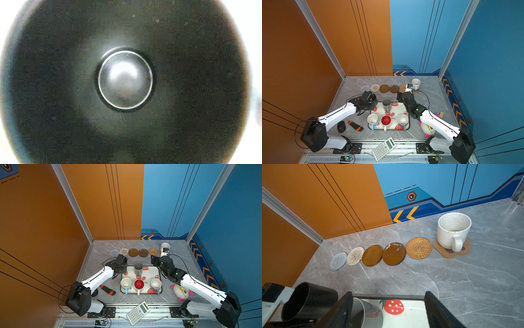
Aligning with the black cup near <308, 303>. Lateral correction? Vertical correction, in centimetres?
20 cm to the left, then 14 cm down
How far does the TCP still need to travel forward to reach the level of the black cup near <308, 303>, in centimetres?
about 8 cm
